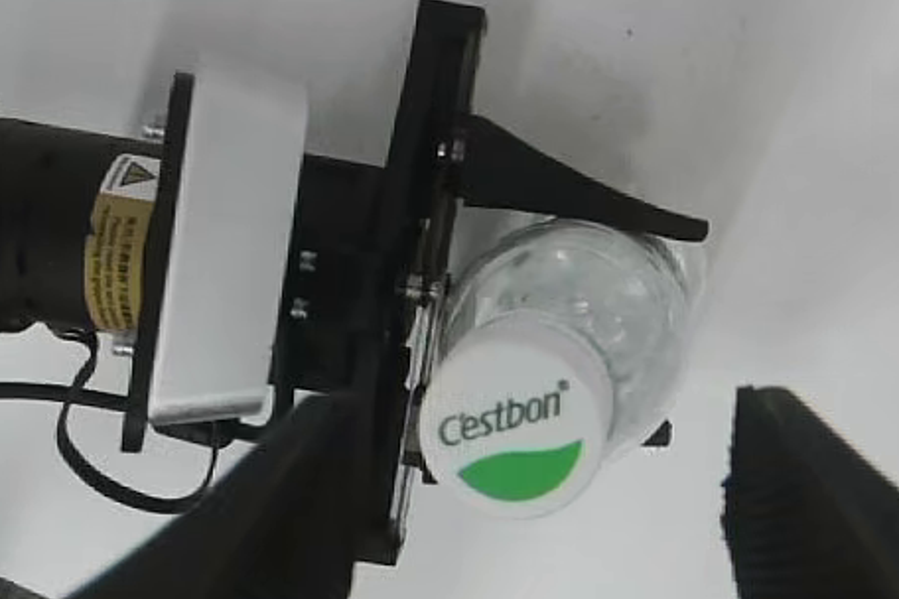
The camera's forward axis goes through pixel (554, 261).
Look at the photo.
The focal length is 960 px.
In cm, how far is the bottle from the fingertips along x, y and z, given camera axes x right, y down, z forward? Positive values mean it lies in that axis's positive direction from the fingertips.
(0.3, -1.3, 4.3)
